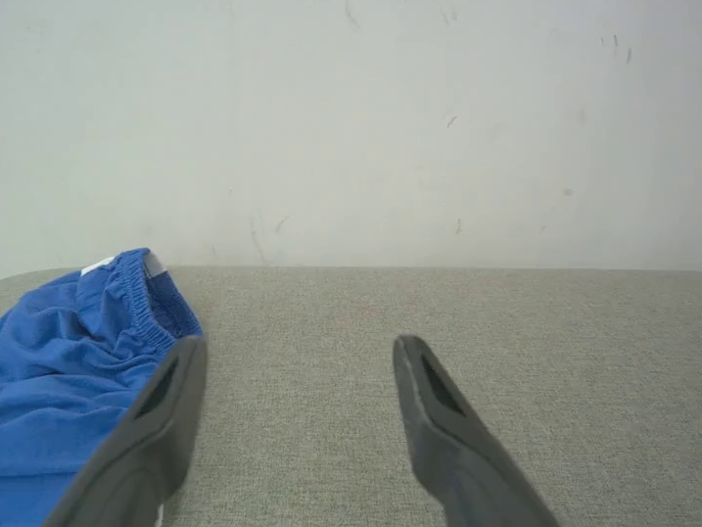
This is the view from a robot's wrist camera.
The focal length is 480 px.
Comparing the spot at pixel (622, 213) with the spot at pixel (674, 401), the object at greater depth is the spot at pixel (622, 213).
The spot at pixel (177, 7) and the spot at pixel (85, 444) differ in depth, and the closer of them is the spot at pixel (85, 444).
The spot at pixel (255, 485) appears at a camera distance of 24.9 cm.
The camera is separated from the spot at pixel (497, 244) by 64.5 cm.
From the viewpoint of this photo, the spot at pixel (329, 125) is 56.7 cm away.
The distance of the spot at pixel (674, 401) from the spot at pixel (497, 244) is about 35.0 cm.
